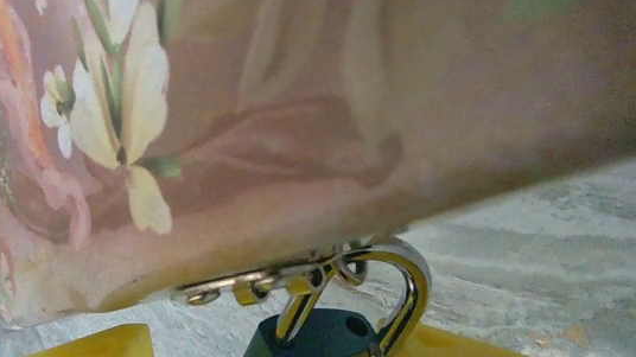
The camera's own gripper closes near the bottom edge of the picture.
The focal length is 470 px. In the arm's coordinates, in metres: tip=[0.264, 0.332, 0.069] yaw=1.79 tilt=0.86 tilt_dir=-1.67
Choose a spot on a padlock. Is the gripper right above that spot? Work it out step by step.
Padlock: pixel (305, 356)
Spot straight below the gripper: (402, 268)
Error right in the picture ≈ 0.016 m, after correcting for the viewing angle (in raw pixels, the point is left of the landing spot)
Error up in the picture ≈ 0.007 m, after correcting for the viewing angle (in raw pixels, the point is below the landing spot)
Picture right, in the arm's axes = (cos(yaw), sin(yaw)) = (cos(1.79), sin(1.79)) = (-0.217, 0.976)
Picture up, in the arm's axes = (-sin(yaw), cos(yaw)) = (-0.976, -0.217)
Move = error right × picture right + error up × picture up = 0.016 × (-0.217, 0.976) + 0.007 × (-0.976, -0.217) = (-0.010, 0.014) m
Target = tip + move = (0.264, 0.332) + (-0.010, 0.014) = (0.254, 0.346) m
Distance to move = √((-0.010)² + 0.014²) = 0.017 m
Lined up (within 0.02 m)? 0.017 < 0.02, so yes
